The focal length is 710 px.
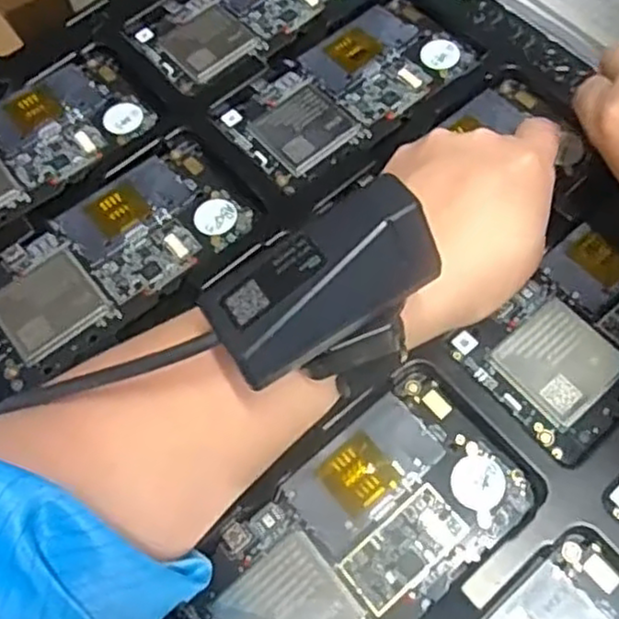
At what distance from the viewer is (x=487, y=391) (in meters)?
0.285

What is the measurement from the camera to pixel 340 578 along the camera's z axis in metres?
0.262

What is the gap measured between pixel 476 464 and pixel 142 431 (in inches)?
4.96

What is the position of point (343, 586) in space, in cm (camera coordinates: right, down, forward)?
(1.3, 9.9, 26.1)

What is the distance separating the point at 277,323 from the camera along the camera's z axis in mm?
202

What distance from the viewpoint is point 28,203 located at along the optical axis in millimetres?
351

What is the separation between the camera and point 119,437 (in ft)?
0.744

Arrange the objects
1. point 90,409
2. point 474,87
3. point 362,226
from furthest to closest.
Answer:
point 474,87, point 90,409, point 362,226

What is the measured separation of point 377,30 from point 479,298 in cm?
18.1

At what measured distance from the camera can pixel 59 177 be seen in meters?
0.358

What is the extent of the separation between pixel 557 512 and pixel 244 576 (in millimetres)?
117

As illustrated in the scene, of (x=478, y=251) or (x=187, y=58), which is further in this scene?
(x=187, y=58)

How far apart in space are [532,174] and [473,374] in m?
0.084

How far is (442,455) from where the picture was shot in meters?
0.275

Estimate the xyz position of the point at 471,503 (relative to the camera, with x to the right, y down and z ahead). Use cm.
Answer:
(6.1, 7.2, 26.6)

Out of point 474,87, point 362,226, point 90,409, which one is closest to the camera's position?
point 362,226

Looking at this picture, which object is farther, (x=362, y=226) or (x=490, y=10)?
(x=490, y=10)

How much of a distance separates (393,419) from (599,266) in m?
0.112

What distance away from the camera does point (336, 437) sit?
0.922 feet

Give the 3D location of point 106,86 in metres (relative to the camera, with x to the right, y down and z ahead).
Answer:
(-0.108, -0.119, 0.382)

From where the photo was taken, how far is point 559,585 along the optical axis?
0.249 m

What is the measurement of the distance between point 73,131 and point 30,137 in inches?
0.84

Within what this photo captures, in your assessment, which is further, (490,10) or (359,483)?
(490,10)
